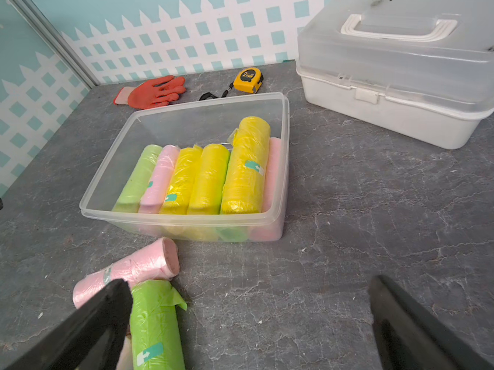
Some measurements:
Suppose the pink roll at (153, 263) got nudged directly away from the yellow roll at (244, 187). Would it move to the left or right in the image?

left

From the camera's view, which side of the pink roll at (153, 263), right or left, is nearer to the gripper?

right

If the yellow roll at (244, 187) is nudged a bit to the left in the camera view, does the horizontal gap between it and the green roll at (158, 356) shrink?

yes

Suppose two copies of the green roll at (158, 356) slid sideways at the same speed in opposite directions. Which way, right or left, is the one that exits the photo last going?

right

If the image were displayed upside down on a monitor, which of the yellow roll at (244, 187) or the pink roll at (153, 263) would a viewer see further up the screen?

the pink roll

